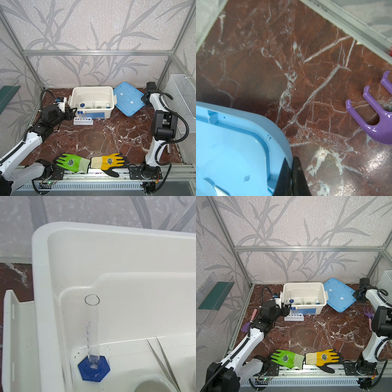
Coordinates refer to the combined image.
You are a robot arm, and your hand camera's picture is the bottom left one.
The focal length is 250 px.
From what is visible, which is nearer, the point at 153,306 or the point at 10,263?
the point at 153,306

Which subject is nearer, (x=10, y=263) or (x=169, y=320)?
(x=169, y=320)

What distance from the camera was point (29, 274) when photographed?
0.49 meters

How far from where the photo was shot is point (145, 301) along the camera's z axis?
1.159 ft

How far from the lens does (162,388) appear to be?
311mm

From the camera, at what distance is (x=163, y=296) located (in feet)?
1.16

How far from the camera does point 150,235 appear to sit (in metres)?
0.30

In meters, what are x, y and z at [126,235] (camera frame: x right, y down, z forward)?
(0.035, -0.061, 0.299)

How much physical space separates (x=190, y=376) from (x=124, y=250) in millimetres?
198

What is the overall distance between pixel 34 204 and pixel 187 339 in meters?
0.33

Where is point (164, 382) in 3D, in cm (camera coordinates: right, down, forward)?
(8.7, 11.0, 31.2)

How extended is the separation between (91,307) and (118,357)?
0.09 metres

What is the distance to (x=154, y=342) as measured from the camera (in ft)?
1.28

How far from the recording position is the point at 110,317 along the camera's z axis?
359 mm

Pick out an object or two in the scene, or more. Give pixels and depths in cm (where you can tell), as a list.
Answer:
- cylinder (90, 335): 36.2 cm
- tweezers (168, 373)

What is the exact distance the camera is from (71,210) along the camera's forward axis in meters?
0.51

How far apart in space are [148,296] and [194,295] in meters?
0.08
